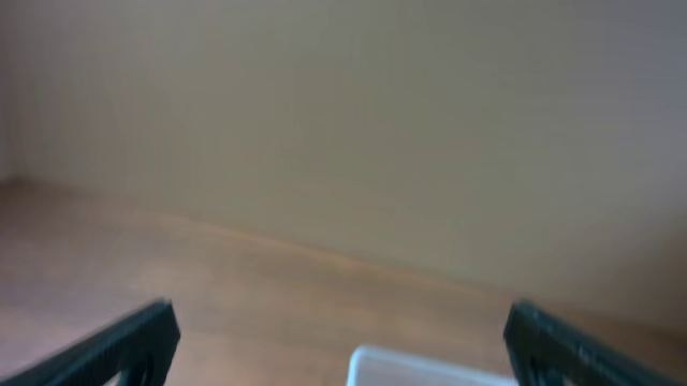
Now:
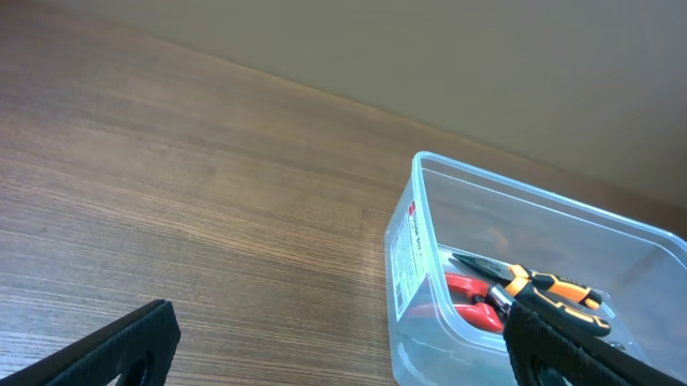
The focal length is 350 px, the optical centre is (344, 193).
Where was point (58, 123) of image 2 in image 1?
[96, 328]
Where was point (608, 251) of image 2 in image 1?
out of view
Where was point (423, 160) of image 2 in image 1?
[360, 358]
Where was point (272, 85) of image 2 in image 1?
[261, 247]
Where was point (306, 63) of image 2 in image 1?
[289, 225]
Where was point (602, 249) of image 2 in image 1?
out of view
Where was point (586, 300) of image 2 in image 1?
out of view
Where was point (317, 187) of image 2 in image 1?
[290, 359]
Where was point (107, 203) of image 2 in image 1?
out of view
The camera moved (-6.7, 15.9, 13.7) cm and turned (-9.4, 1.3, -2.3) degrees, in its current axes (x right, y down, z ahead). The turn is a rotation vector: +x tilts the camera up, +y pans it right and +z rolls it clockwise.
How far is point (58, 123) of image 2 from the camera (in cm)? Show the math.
Same point in image 1: (96, 328)
Lens distortion: small
Without the rotation = (96, 328) rotated by (9.4, -1.3, 2.3) degrees = (92, 257)
Parallax in y = 257 − 123 = 134 px
Pixels from centre = 257 − 193 = 64 px
Depth = (focal length × move down − pixels from centre × move ahead) / parallax = (350 × 15.9 − 64 × 13.7) / 134 = (5565 − 876.8) / 134 = 4688.2 / 134 = 35.0 cm
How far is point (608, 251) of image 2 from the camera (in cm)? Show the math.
Same point in image 1: out of view, so can't triangulate
Estimated depth ≈ 38.3 cm
